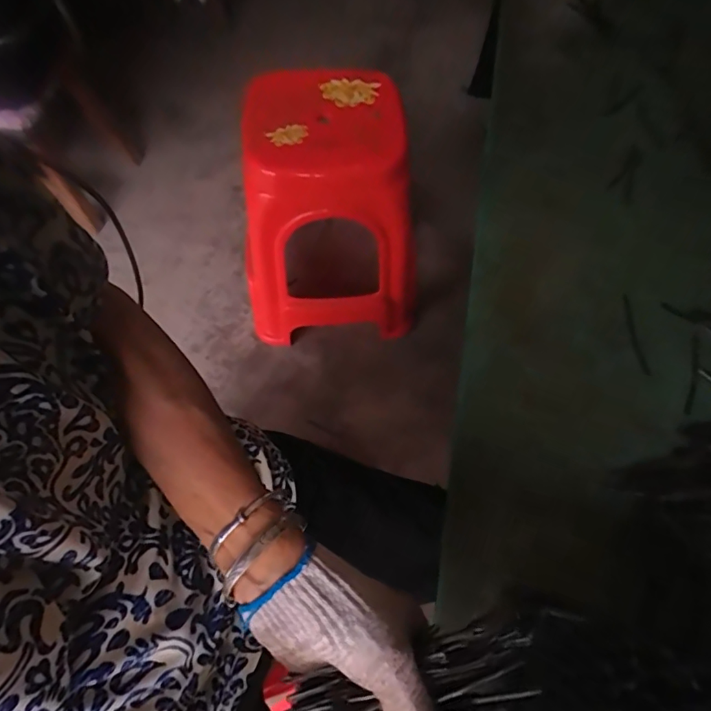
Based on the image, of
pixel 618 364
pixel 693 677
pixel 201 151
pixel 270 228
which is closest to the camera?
pixel 693 677

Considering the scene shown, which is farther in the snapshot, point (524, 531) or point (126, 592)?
point (524, 531)

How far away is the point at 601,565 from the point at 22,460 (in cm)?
42.6

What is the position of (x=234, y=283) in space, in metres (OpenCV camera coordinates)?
(-0.306, -0.182, 1.251)

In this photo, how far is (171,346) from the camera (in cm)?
35.4

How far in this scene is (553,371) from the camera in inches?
19.10

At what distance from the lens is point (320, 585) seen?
260 millimetres

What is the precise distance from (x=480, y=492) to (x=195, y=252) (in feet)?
3.691

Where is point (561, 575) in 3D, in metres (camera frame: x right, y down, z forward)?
(0.175, 0.188, 0.423)

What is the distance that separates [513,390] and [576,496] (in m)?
0.107

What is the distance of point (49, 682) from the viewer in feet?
0.795

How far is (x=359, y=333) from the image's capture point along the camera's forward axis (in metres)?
1.141

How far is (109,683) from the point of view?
304 millimetres

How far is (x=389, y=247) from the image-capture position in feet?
3.076

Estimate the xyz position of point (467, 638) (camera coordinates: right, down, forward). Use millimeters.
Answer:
(61, 153, 269)

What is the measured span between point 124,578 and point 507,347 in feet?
1.244

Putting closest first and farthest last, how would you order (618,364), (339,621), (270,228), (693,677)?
(339,621), (693,677), (618,364), (270,228)

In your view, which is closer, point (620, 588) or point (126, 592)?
point (126, 592)

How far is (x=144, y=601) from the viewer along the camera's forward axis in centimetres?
32.5

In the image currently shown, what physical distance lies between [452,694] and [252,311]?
101.8cm

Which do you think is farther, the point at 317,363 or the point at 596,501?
the point at 317,363

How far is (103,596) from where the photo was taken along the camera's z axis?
30.2 cm

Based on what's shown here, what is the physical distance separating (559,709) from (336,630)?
146 mm
